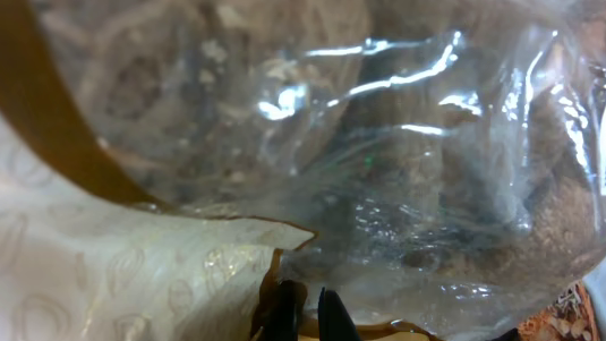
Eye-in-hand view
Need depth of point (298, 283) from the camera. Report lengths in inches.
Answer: 4.0 in.
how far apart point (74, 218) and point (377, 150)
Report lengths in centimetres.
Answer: 7.0 cm.
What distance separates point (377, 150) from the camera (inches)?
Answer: 3.8 in.
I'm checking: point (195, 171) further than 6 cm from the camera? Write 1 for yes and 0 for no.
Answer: 1
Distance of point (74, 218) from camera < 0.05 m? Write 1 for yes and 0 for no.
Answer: 0
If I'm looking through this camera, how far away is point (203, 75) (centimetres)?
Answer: 7.5 cm.
